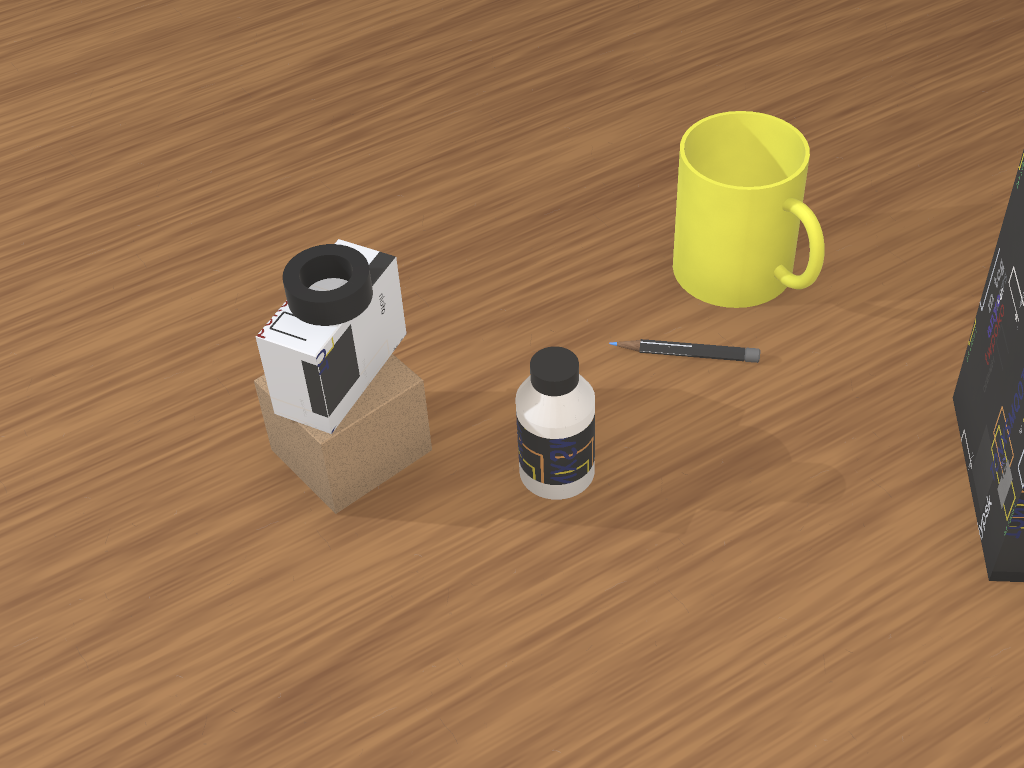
The z-distance from the camera to the mug located at 743,224 is 37 inches.
Looking through the camera, the bottle located at 556,426 is about 33 inches away.
The distance between the lens and point 581,665 is 32 inches.
